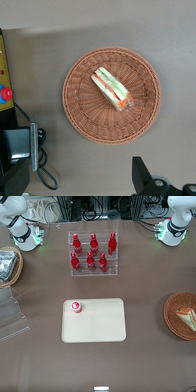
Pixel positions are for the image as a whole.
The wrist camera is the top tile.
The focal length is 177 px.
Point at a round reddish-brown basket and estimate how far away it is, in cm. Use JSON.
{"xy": [79, 117], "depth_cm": 56.4}
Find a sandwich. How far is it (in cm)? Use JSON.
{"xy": [112, 90], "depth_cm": 47.2}
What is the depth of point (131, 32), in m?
0.551
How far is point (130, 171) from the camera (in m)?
0.614
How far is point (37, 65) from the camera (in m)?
0.579
